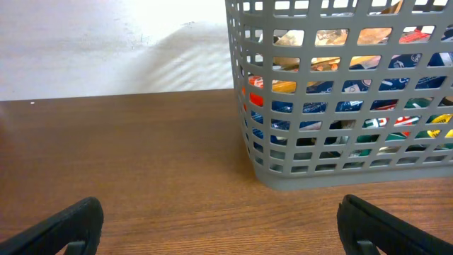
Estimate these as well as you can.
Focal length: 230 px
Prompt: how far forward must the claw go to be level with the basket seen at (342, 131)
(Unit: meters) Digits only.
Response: 0.149

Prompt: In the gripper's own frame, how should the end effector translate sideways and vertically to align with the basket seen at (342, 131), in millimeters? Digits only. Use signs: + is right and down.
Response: [+123, +39]

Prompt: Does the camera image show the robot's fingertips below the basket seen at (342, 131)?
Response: yes

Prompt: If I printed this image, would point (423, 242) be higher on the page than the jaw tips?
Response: no

